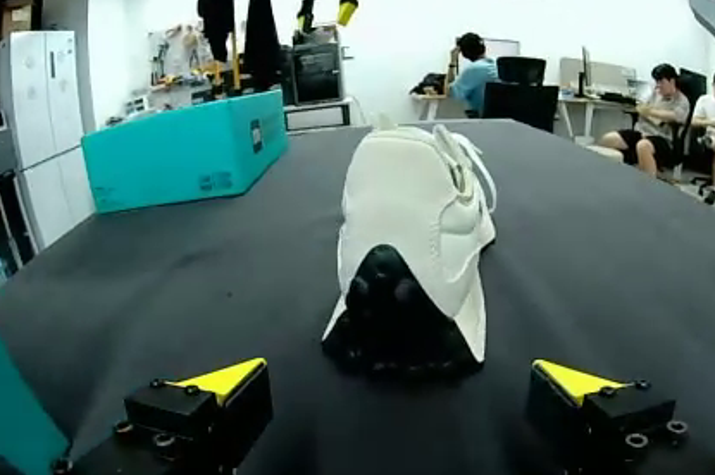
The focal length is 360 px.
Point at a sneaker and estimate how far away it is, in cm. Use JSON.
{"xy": [417, 228], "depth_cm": 14.9}
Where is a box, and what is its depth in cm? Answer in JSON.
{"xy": [207, 150], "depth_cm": 45.7}
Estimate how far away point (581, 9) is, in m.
2.865
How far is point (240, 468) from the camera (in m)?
0.125
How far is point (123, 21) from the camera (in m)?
2.411
